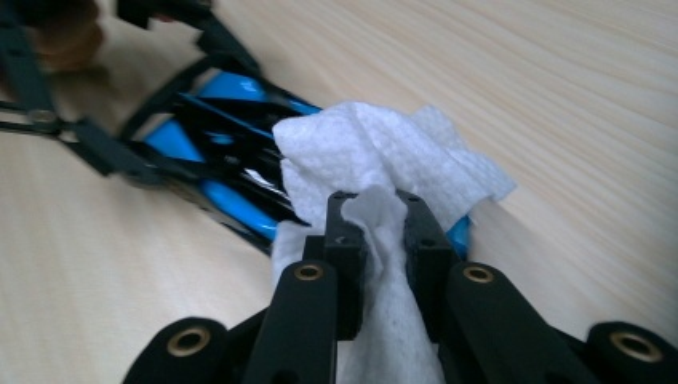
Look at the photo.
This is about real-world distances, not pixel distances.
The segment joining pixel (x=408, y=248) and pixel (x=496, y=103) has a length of thirteen centimetres.
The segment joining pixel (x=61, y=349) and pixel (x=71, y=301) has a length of two centimetres.
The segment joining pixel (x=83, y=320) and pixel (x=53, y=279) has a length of three centimetres.
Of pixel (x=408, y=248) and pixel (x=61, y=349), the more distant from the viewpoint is pixel (x=61, y=349).
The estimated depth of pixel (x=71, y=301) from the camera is fourteen centimetres.
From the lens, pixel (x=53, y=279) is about fifteen centimetres away.
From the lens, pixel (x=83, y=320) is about fourteen centimetres away.
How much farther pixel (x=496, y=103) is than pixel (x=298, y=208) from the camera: seven centimetres.
